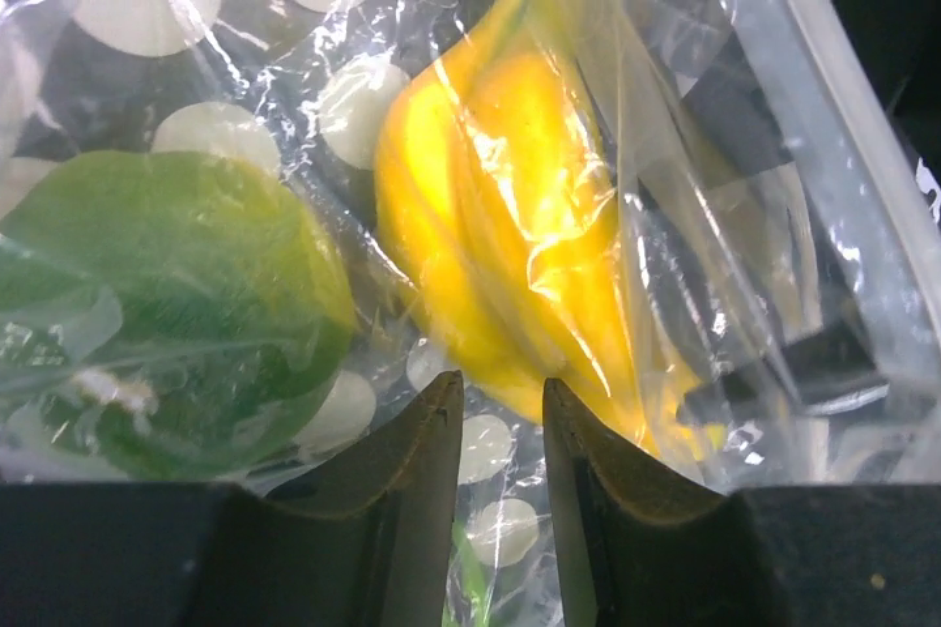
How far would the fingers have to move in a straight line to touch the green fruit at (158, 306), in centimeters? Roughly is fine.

8 centimeters.

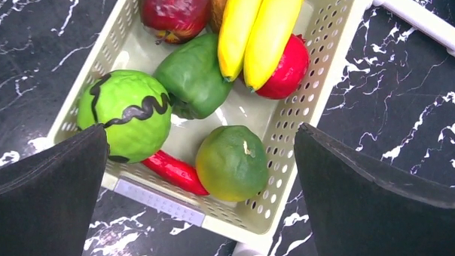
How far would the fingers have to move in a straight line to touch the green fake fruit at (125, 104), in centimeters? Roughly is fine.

12 centimeters.

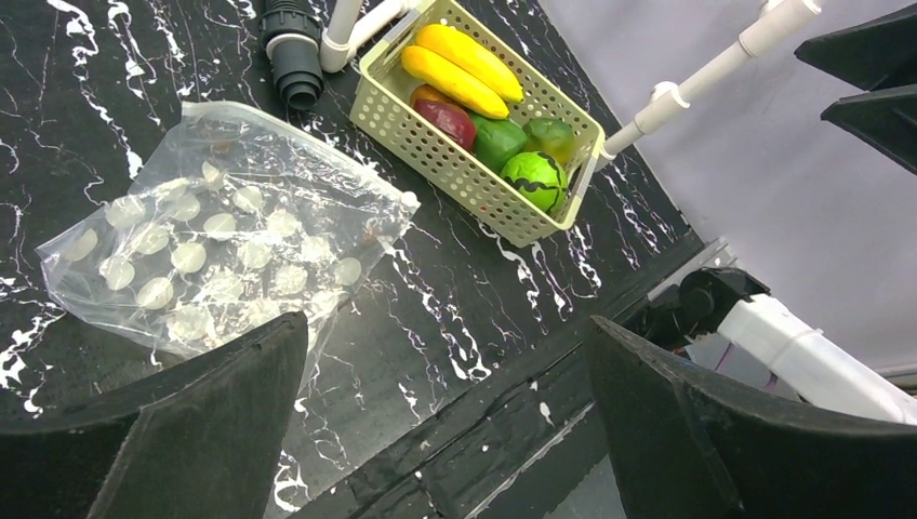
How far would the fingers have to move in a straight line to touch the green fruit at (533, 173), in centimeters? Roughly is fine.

41 centimeters.

